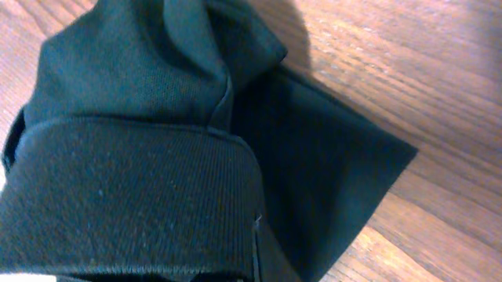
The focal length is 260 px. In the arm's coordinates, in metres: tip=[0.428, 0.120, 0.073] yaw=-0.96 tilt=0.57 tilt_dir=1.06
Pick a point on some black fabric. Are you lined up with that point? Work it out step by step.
Black fabric: at (166, 89)
Going straight down, the gripper lands at: (280, 200)
Error right in the picture: about -0.041 m
Error up in the picture: about 0.059 m
Picture right, in the arm's axes = (cos(yaw), sin(yaw)) = (cos(-0.96), sin(-0.96)) = (0.574, -0.819)
Picture up, in the arm's axes = (-sin(yaw), cos(yaw)) = (0.819, 0.574)
Move = error right * picture right + error up * picture up = -0.041 * (0.574, -0.819) + 0.059 * (0.819, 0.574) = (0.025, 0.067) m
Goal = tip + move = (0.428, 0.120) + (0.025, 0.067) = (0.453, 0.187) m
Length of the move = sqrt(0.025^2 + 0.067^2) = 0.072 m
Lined up (within 0.02 m)? 0.072 >= 0.02, so no
